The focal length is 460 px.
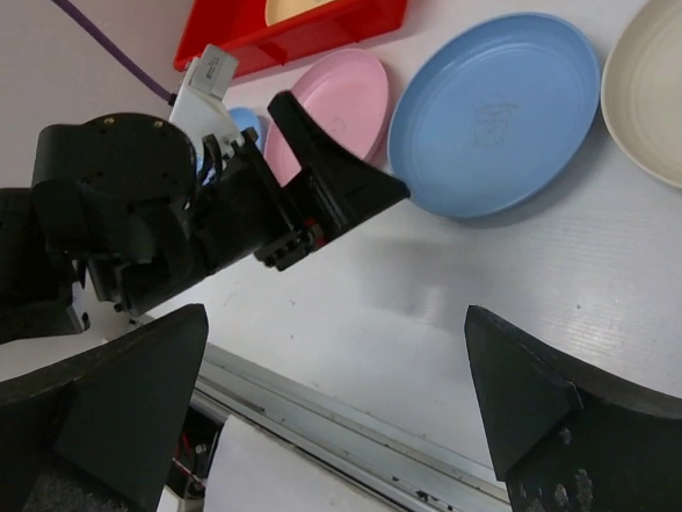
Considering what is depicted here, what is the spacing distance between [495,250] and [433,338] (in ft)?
0.312

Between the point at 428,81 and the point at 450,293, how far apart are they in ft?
0.737

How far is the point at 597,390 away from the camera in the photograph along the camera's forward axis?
0.253 feet

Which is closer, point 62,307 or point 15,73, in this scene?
point 62,307

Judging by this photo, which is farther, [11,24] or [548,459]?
[11,24]

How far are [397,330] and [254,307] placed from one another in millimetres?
220

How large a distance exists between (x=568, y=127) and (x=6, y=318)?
0.408 metres

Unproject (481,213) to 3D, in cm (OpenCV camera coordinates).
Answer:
(12.0, -3.7, 38.6)

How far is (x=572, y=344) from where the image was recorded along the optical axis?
0.330 m

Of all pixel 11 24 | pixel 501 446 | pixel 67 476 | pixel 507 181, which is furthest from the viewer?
pixel 11 24

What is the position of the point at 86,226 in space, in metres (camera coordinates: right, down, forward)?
(-0.122, -0.014, 0.219)

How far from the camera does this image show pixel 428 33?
0.508 metres

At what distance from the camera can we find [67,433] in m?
0.079

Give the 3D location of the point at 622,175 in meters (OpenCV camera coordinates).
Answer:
(0.213, -0.061, 0.337)

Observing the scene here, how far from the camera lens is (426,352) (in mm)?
406

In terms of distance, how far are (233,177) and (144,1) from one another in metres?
0.716

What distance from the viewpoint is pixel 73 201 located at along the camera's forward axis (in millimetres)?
204

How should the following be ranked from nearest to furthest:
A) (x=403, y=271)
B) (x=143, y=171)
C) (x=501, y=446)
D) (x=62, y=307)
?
(x=501, y=446) < (x=143, y=171) < (x=62, y=307) < (x=403, y=271)

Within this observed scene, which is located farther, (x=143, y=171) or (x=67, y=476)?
(x=143, y=171)

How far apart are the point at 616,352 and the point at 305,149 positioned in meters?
0.254

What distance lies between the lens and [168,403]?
0.120 meters

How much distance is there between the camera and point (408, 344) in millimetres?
420

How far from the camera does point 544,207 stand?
0.370 meters
